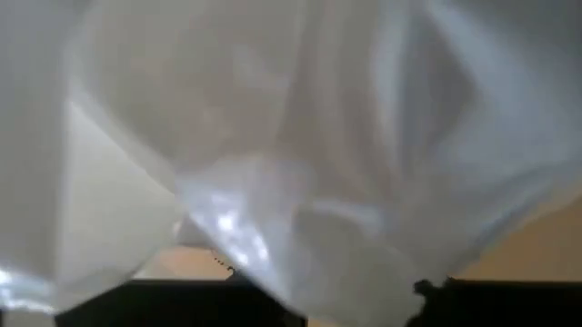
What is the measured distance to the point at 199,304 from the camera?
0.114 ft

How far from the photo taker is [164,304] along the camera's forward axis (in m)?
0.035

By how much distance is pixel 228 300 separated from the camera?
0.035 meters

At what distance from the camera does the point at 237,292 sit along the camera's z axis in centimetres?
3.4

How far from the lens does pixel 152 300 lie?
35mm

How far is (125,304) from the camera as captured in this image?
0.035 metres

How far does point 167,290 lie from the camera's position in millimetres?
35

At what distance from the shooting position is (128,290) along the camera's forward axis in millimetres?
35

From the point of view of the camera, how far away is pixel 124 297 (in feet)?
0.114
